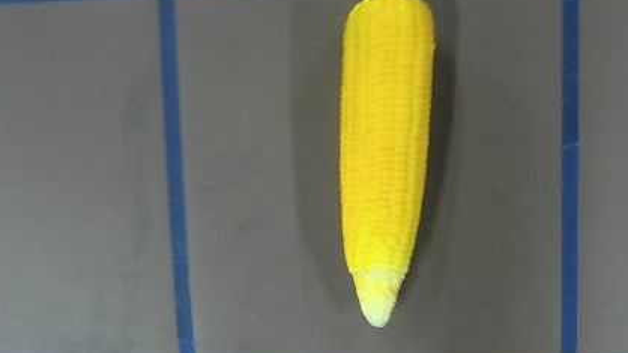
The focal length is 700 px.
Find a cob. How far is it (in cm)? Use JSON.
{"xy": [386, 38], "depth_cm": 36.5}
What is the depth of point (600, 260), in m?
0.429
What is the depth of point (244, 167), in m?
0.421
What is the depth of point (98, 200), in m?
0.424
